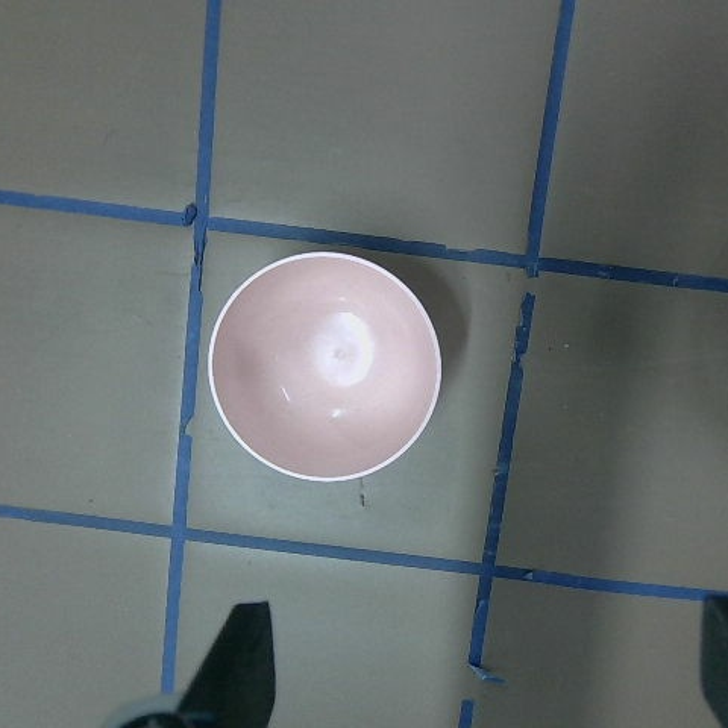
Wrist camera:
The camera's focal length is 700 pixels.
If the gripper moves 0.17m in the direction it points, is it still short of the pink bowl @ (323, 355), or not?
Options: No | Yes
Yes
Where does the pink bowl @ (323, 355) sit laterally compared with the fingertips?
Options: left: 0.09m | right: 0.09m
left: 0.09m
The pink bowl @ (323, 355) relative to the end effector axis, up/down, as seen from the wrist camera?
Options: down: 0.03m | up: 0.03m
up: 0.03m
